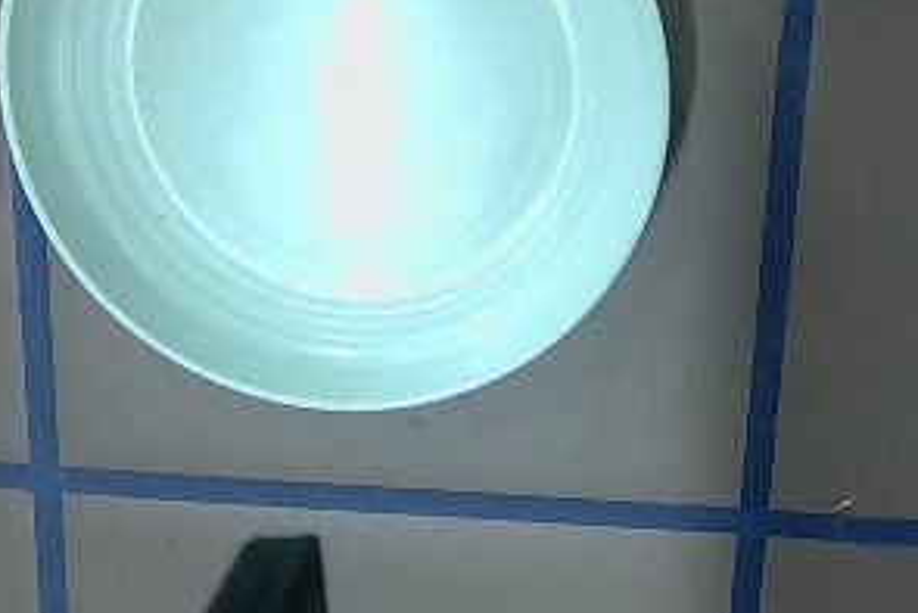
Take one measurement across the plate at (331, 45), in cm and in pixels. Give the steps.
Physical size ~ 19.7 cm
Edges: (1, 77), (667, 77)
Size in the image = 667 - 1 = 666 px
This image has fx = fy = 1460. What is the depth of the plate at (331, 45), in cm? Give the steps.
Depth = focal length * physical size / size in the image = 1460 * 19.7 / 666 = 43.2 cm
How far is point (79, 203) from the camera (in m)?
0.446
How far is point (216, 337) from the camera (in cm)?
46.0
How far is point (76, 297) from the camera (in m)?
0.475
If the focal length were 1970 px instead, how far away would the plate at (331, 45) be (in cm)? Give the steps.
Depth = focal length * physical size / size in the image = 1970 * 19.7 / 666 = 58.3 cm
